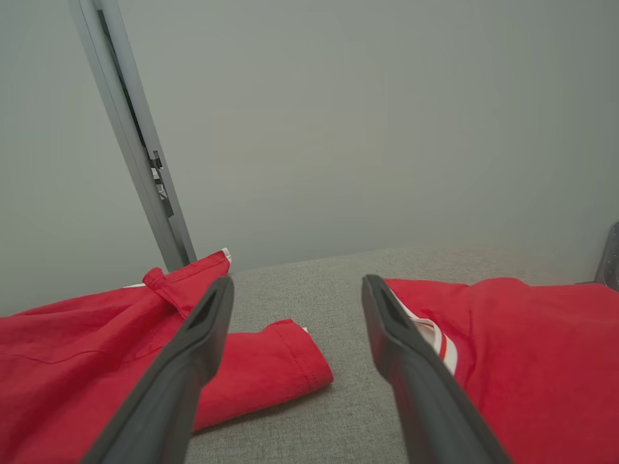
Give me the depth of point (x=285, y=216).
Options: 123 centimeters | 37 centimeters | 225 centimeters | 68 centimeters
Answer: 68 centimeters
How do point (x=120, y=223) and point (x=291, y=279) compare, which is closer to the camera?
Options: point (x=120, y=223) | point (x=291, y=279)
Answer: point (x=291, y=279)
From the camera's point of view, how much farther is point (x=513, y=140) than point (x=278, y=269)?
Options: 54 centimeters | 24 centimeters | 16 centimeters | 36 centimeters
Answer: 24 centimeters
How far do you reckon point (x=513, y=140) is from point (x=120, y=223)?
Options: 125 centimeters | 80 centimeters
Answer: 80 centimeters
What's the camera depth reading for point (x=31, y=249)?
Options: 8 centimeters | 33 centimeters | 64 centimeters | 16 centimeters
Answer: 64 centimeters
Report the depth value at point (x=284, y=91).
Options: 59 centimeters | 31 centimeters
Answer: 59 centimeters
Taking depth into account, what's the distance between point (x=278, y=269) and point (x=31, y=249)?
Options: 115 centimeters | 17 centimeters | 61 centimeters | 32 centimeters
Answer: 61 centimeters
